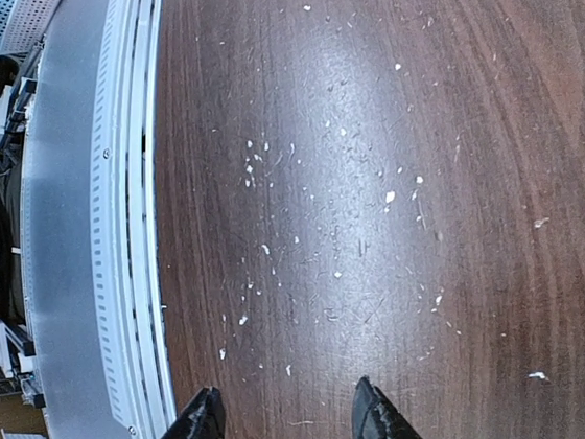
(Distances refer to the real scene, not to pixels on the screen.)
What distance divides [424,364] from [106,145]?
1.083ft

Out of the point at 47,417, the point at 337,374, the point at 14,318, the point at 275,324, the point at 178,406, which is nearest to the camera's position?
the point at 337,374

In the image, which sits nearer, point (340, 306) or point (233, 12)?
point (340, 306)

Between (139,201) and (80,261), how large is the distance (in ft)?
0.49

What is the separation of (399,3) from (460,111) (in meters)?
0.07

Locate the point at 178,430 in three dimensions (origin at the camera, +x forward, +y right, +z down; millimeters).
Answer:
(68, -26, 48)

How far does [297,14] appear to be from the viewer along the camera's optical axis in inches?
7.30

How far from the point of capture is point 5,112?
766 millimetres

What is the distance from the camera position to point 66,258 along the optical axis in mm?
388

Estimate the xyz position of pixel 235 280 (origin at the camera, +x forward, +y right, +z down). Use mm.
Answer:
(208, -34, 36)

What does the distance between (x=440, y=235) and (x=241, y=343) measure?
5.18 inches

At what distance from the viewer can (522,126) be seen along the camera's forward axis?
118mm

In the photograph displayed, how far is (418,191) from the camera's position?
0.477 feet

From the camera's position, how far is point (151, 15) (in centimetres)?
28.9

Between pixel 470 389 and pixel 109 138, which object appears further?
pixel 109 138

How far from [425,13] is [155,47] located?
24.1 cm

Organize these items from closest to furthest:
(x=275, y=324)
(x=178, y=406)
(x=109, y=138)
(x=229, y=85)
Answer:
(x=275, y=324) < (x=229, y=85) < (x=178, y=406) < (x=109, y=138)

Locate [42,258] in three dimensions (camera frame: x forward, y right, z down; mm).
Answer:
(471, -403, 65)

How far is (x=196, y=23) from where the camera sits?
0.797 feet

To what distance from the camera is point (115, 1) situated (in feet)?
1.14

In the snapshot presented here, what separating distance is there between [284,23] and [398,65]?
8.1 centimetres

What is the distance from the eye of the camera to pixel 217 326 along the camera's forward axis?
0.22 metres

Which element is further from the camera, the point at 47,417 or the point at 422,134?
the point at 47,417
